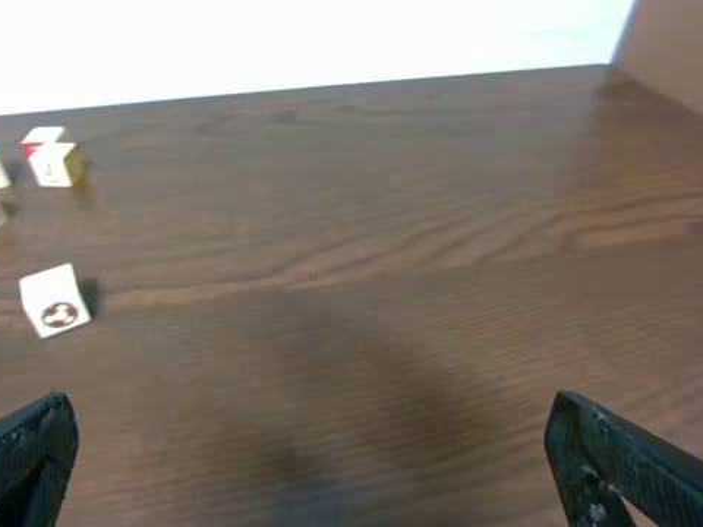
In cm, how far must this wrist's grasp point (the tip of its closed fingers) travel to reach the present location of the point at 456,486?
17.1

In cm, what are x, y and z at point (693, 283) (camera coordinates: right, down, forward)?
(23.8, 1.4, 35.7)

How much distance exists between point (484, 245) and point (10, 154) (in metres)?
0.458

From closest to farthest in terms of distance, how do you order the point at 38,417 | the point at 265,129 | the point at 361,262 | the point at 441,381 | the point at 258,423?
the point at 38,417, the point at 258,423, the point at 441,381, the point at 361,262, the point at 265,129

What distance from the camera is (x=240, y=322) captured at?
30.3cm

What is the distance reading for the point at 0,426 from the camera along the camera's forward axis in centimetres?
7.1

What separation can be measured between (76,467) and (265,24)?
47.6 centimetres

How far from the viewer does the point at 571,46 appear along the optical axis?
0.649 metres

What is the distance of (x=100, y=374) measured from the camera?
0.267 m

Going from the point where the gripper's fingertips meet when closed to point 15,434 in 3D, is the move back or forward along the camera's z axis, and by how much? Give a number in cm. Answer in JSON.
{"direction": "back", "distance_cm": 2.3}

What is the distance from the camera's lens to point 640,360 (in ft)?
0.992

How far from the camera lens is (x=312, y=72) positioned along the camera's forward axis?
1.877ft

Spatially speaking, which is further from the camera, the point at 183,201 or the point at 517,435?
the point at 183,201

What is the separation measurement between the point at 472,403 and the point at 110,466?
0.639ft

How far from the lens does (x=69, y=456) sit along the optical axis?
3.51 inches

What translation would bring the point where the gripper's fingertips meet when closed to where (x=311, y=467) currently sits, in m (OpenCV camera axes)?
(-0.011, 0.068, 0.143)

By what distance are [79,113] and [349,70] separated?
12.68 inches

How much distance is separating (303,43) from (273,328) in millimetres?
386

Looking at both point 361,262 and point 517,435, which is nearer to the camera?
point 517,435

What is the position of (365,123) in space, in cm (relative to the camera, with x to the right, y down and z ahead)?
(1.4, -15.2, 52.0)

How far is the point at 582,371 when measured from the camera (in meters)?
0.293

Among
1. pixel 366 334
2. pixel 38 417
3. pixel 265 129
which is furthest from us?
pixel 265 129

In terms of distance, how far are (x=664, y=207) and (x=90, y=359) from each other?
461mm

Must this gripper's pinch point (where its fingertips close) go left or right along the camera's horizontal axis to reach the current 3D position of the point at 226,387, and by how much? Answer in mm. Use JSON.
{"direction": "left", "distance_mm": 62}

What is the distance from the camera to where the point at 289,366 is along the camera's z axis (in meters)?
0.281

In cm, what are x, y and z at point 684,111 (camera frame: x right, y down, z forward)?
(37.1, -17.0, 56.8)

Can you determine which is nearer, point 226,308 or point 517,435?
point 517,435
